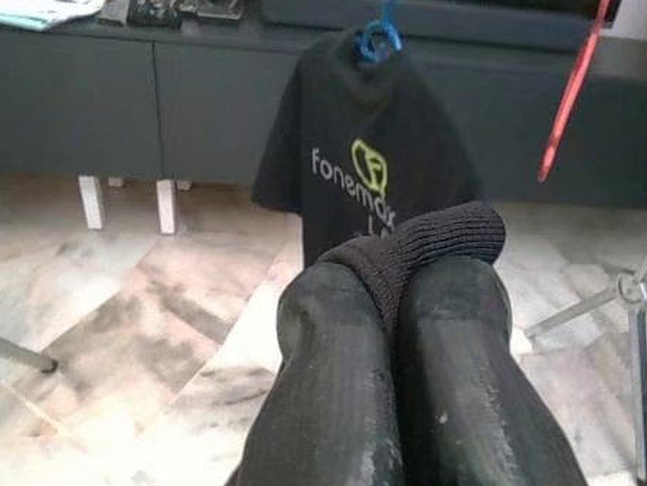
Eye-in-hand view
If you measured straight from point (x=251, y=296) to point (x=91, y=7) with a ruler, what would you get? 69 cm.
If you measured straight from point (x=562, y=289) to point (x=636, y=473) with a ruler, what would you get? 56 cm.
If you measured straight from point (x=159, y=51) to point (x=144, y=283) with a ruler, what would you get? 52 cm.
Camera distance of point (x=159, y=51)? 118 cm.
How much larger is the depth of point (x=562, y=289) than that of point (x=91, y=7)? 28 cm.
